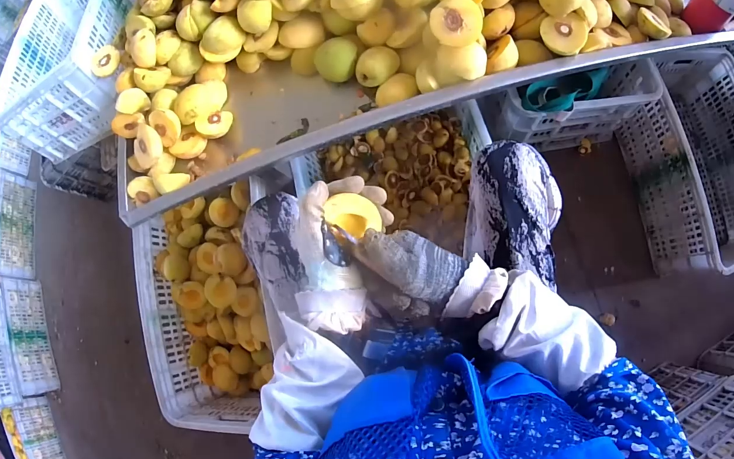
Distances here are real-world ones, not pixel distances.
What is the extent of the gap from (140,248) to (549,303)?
0.799 meters

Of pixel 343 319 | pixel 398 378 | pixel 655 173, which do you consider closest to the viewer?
pixel 398 378

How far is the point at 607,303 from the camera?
0.726m

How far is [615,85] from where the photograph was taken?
65.9cm

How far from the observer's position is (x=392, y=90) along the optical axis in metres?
0.457

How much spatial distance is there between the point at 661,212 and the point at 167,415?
1.261 metres

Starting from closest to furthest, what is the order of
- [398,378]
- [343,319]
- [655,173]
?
[398,378], [343,319], [655,173]

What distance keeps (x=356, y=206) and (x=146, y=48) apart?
1.443 ft

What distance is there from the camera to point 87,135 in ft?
2.247

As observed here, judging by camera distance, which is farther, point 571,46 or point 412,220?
point 412,220

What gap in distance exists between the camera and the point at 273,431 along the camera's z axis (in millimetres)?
306

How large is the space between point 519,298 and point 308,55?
44.3 centimetres

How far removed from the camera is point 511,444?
0.209m

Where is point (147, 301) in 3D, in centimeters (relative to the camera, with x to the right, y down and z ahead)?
(-49.5, 16.6, 68.7)

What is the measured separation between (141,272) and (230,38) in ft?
1.767

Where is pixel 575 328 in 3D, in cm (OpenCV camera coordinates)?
(20.3, 10.3, 30.5)

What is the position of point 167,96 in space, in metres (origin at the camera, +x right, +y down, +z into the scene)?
(-0.339, -0.209, 0.501)

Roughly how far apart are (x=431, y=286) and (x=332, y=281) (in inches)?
3.67

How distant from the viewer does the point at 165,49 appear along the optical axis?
46.9 cm

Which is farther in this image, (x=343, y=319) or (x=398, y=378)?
(x=343, y=319)

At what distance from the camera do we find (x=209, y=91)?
19.62 inches

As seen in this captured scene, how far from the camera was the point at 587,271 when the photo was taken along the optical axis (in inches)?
29.69
